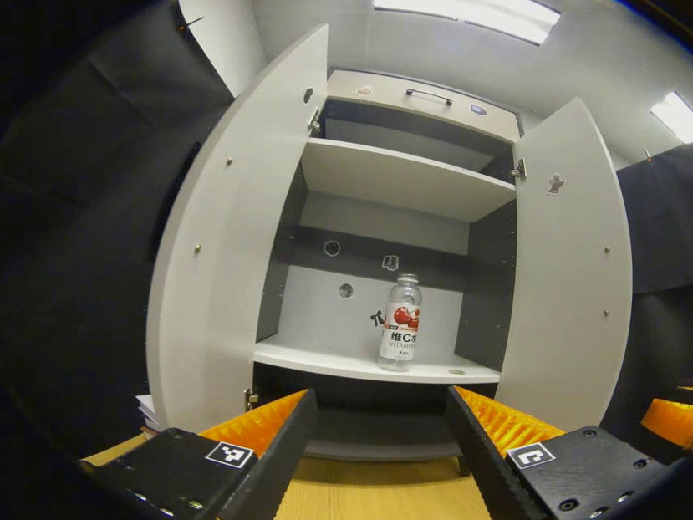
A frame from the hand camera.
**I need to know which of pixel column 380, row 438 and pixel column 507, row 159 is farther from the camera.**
Between pixel column 380, row 438 and pixel column 507, row 159, the more distant from the lens is pixel column 507, row 159.

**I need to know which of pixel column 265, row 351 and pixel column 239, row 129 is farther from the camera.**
Between pixel column 265, row 351 and pixel column 239, row 129, the more distant from the lens is pixel column 265, row 351.

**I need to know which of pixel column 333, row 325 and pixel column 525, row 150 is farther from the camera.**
Between pixel column 333, row 325 and pixel column 525, row 150, the more distant from the lens is pixel column 333, row 325.

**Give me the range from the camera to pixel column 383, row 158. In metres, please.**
The distance between the lens and pixel column 383, row 158 is 0.482 metres.

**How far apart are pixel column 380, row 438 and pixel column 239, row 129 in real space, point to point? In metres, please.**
The 3D distance between pixel column 380, row 438 and pixel column 239, row 129 comes to 0.617 metres.

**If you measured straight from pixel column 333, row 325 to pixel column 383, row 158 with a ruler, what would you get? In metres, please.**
Going straight from pixel column 333, row 325 to pixel column 383, row 158 covers 0.453 metres.

